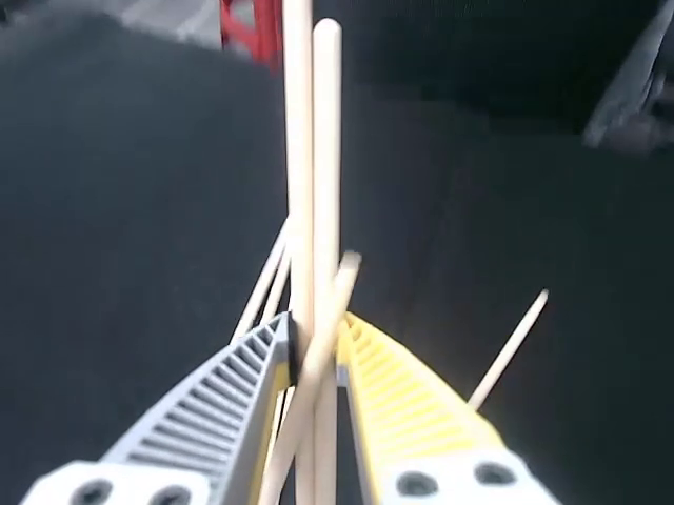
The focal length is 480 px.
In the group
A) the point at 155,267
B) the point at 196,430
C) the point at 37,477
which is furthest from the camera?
the point at 155,267

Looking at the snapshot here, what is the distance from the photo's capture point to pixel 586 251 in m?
0.309

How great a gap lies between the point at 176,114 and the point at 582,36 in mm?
327

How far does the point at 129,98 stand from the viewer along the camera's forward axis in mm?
388

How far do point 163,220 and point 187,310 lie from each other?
0.072 meters

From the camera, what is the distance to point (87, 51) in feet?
1.388

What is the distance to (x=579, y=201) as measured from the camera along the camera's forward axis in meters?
0.333

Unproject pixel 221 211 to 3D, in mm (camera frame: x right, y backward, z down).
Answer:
(-70, -322, -23)

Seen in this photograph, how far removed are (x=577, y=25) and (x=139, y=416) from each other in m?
0.410

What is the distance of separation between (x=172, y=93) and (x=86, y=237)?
5.84 inches

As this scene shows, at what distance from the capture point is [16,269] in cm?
29.4

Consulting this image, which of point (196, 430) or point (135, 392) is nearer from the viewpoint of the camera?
point (196, 430)

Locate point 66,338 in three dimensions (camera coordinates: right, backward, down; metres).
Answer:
(-0.145, -0.270, 0.051)

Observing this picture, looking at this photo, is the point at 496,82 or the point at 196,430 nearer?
the point at 196,430

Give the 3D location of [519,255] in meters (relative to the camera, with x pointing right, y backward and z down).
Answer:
(0.124, -0.306, 0.005)

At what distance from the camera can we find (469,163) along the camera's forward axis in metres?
0.352

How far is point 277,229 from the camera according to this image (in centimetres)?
31.4

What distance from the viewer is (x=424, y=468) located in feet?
0.245

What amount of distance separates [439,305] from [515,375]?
0.055 meters

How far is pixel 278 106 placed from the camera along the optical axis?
1.263 feet

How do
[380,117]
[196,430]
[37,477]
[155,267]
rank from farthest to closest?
[380,117] > [155,267] > [37,477] > [196,430]

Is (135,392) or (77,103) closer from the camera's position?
(135,392)

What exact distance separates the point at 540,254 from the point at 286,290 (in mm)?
163
